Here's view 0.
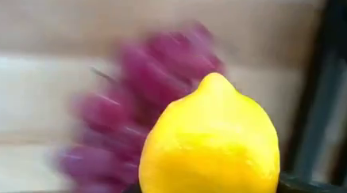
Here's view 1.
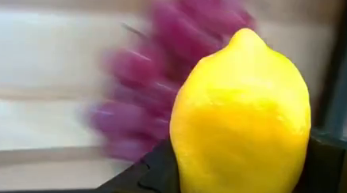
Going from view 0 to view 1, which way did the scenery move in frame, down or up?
up
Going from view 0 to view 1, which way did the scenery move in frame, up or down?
up
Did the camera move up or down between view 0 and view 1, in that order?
down
